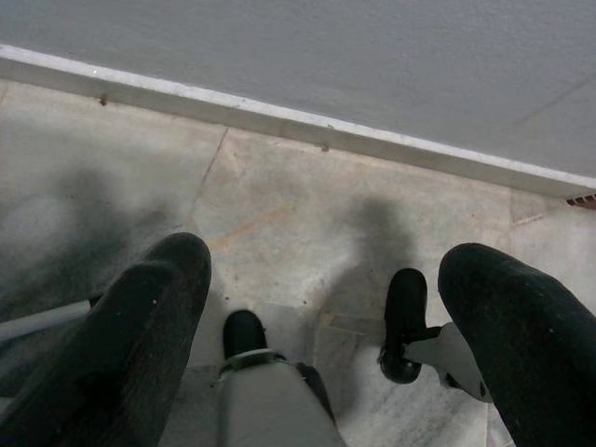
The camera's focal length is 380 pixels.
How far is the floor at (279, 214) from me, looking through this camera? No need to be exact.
62 centimetres
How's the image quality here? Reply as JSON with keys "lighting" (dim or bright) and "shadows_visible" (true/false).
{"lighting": "dim", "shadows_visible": true}
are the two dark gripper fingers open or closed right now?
Open
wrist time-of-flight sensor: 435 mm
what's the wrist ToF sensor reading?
The wrist time-of-flight sensor reads 435 mm.
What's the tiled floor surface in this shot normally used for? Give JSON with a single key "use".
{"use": "walking and standing on"}
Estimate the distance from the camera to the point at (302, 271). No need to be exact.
62 centimetres
